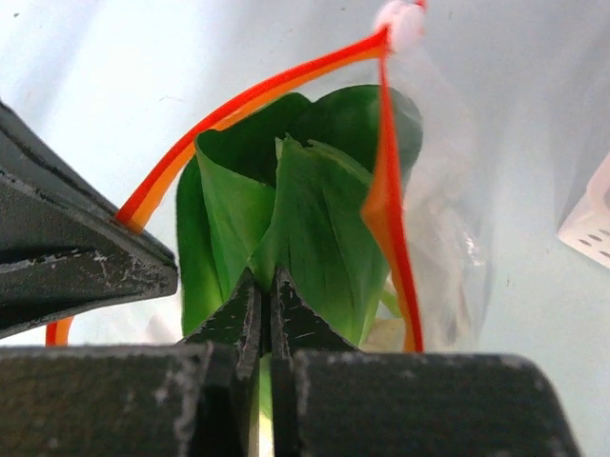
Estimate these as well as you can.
- Kindly provide the distance between pixel <157, 266> and pixel <507, 114>. Give it in centimetres.
- around 34.0 centimetres
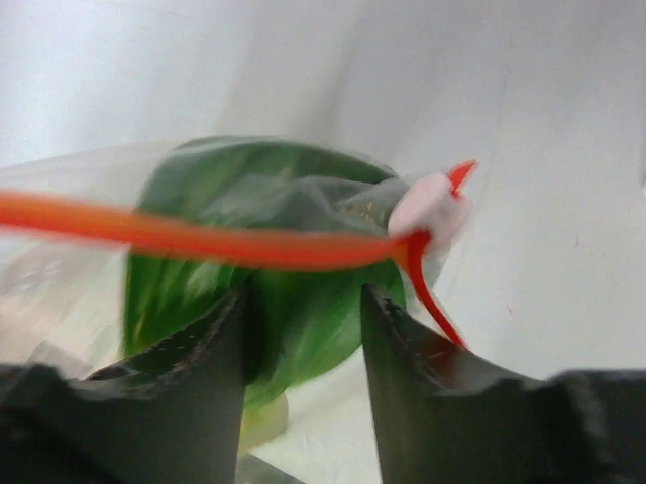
- Kindly provide the distance between pixel <148, 370> and pixel <293, 93>. Give it in centimetres.
- around 30.1 centimetres
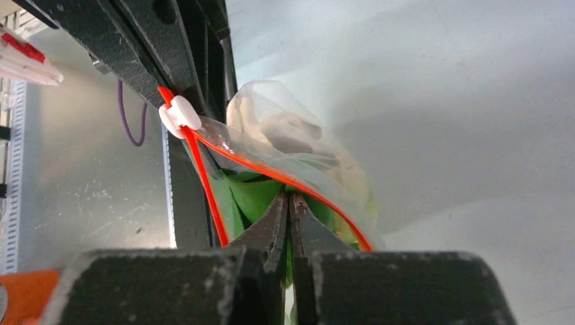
- Kindly provide the distance between pixel <100, 210> and pixel <194, 23>. Give it in centimetres.
- around 46.7 centimetres
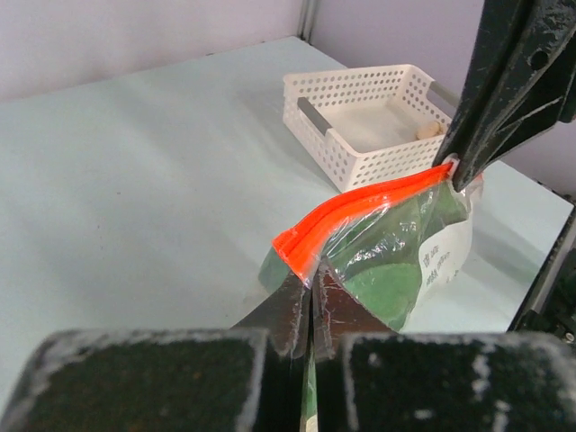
- Kindly provide the distance between pixel <518, 325> and pixel <145, 235>. Give it in centimetres.
- around 46.2 centimetres
